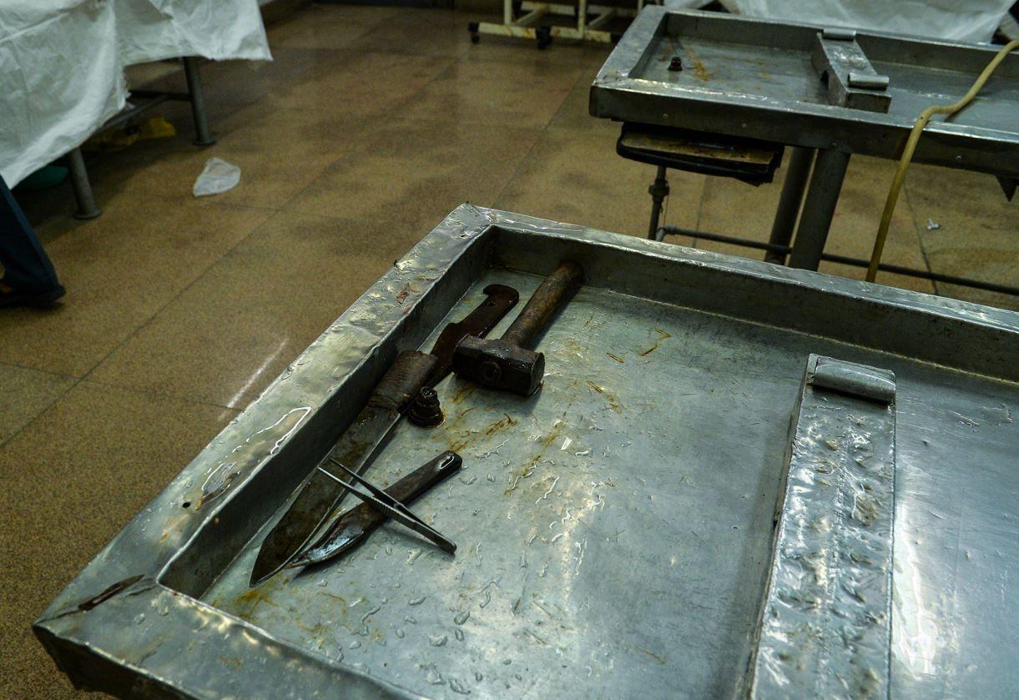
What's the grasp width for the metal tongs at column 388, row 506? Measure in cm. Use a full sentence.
The span of the metal tongs at column 388, row 506 from edge to edge is 1.8 cm.
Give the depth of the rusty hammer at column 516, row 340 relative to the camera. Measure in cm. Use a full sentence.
Seen from the camera, the rusty hammer at column 516, row 340 lies at a depth of 128.1 cm.
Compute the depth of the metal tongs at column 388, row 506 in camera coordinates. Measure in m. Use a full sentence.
Relative to the camera, the metal tongs at column 388, row 506 sits at a depth of 1.062 m.
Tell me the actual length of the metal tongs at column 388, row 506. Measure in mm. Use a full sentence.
In the real world, the longest dimension of the metal tongs at column 388, row 506 is about 162 mm.
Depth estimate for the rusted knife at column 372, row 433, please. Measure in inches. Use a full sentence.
The range from the camera to the rusted knife at column 372, row 433 is 45.7 in.
